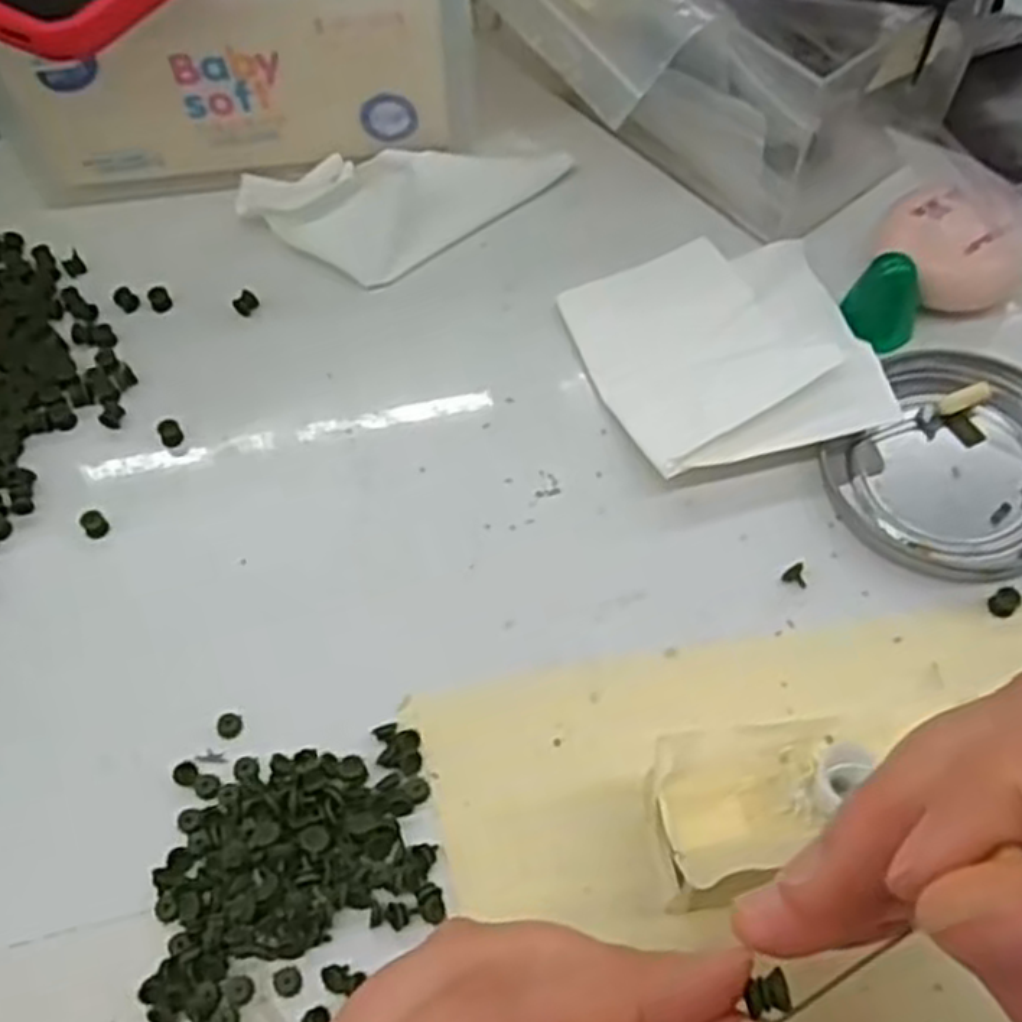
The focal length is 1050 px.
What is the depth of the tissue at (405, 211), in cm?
38.1
